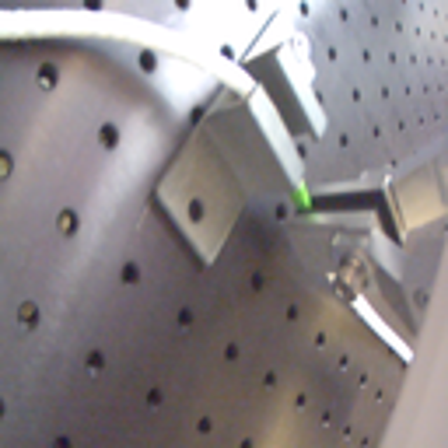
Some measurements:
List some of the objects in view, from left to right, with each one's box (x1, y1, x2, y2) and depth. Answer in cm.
1. white cable: [0, 10, 256, 98], 8.8 cm
2. metal angle bracket: [158, 88, 304, 266], 12.7 cm
3. silver metal block: [245, 35, 326, 140], 12.2 cm
4. white cable: [350, 294, 413, 364], 19.2 cm

